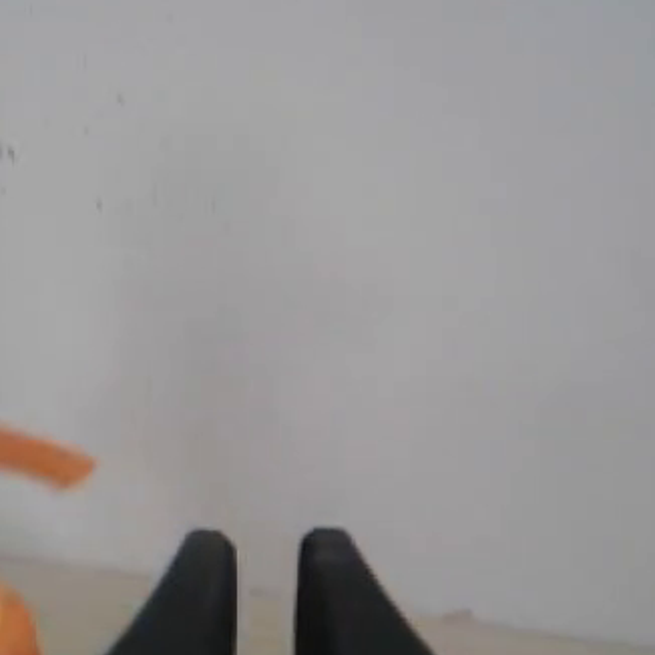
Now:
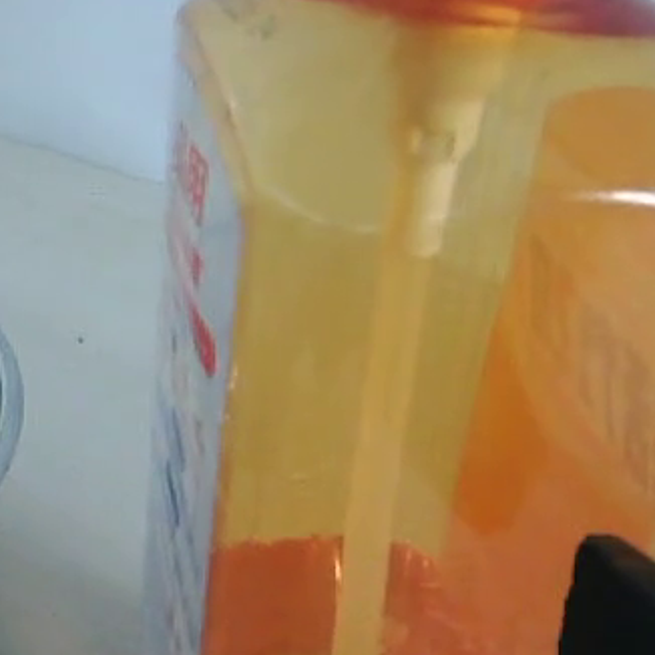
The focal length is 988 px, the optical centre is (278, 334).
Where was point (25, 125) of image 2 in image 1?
out of view
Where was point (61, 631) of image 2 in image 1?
out of view
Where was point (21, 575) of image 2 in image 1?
out of view
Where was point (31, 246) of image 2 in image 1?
out of view
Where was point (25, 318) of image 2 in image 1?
out of view
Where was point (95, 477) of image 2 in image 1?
out of view
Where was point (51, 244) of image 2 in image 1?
out of view
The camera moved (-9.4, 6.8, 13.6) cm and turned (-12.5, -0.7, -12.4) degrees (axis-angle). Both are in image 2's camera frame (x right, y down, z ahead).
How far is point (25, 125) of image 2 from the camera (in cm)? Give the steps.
Match in image 1: out of view, so can't triangulate
Depth by eye ≈ 66.6 cm
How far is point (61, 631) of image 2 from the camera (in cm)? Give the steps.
Match in image 1: out of view, so can't triangulate
Depth by eye ≈ 30.8 cm
